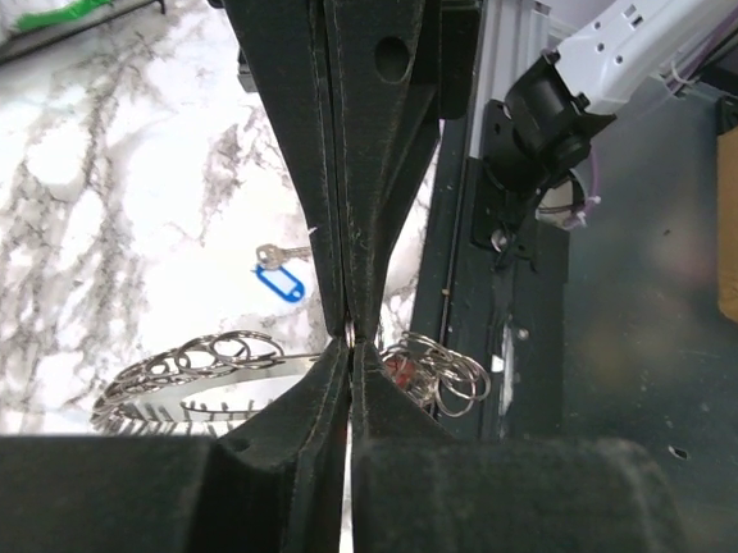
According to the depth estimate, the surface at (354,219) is 129 mm from the camera.
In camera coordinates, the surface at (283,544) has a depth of 55 mm.
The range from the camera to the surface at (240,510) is 40 mm.
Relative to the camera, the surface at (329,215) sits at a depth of 130 mm.
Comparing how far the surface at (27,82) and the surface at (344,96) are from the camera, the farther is the surface at (27,82).
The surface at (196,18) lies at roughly 527 mm from the camera.
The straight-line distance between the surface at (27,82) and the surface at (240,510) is 536 mm.
